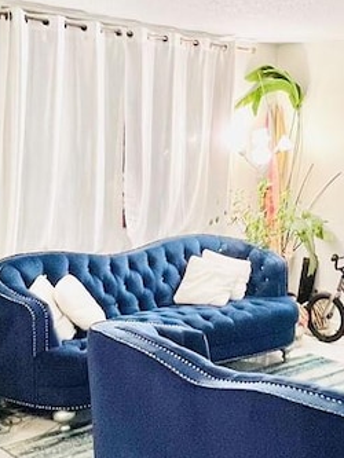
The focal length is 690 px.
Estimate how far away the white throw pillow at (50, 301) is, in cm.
398.9
